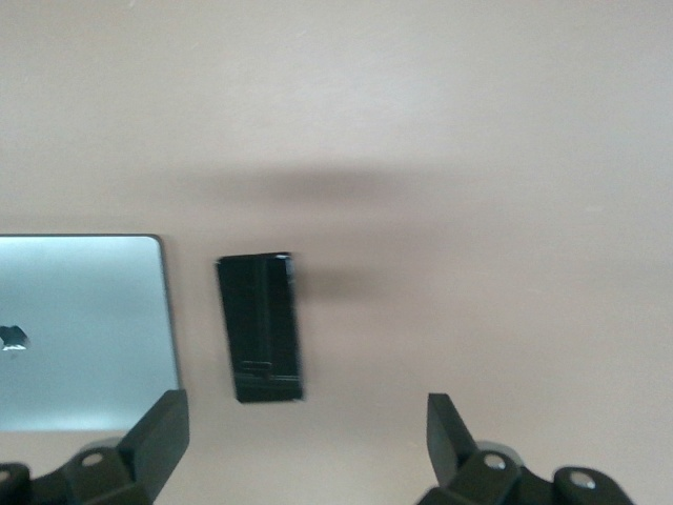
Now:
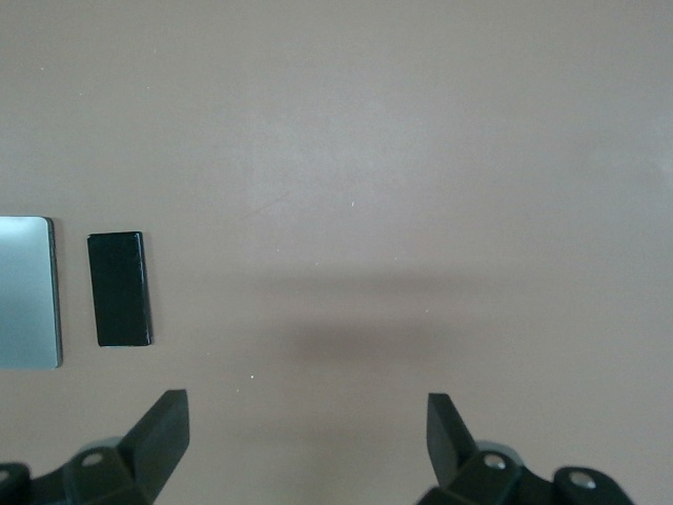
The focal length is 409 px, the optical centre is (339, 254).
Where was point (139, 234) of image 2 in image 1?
[286, 255]
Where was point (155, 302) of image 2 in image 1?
[309, 343]
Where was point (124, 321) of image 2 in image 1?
[270, 369]
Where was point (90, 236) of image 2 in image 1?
[220, 260]
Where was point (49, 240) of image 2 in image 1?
[160, 264]
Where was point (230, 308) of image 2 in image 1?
[412, 347]
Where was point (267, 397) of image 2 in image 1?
hidden
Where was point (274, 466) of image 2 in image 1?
out of view
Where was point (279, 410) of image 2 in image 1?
hidden
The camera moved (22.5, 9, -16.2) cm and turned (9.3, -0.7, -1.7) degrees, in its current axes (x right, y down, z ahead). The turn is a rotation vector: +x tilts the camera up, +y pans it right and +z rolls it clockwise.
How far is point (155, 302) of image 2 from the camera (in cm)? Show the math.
Same point in image 1: (309, 343)
Lens distortion: small
Corrected for the turn = (309, 343) rotated by (-9.3, 0.7, 1.7) degrees = (309, 415)
Disparity in x = 309 - 155 = 154 px
Pixels from centre = 309 - 339 = -30 px
Depth = (focal length * move right - pixels from centre * move ahead) / disparity = (409 * 22.5 - (-30) * (-16.2)) / 154 = (9202.5 - 486) / 154 = 8716.5 / 154 = 56.6 cm
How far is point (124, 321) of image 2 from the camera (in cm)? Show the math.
Same point in image 1: (270, 369)
Lens distortion: small
Corrected for the turn = (270, 369) rotated by (-9.3, 0.7, 1.7) degrees = (266, 442)
Disparity in x = 266 - 124 = 142 px
Pixels from centre = 266 - 339 = -73 px
Depth = (focal length * move right - pixels from centre * move ahead) / disparity = (409 * 22.5 - (-73) * (-16.2)) / 142 = (9202.5 - 1182.6) / 142 = 8019.9 / 142 = 56.5 cm
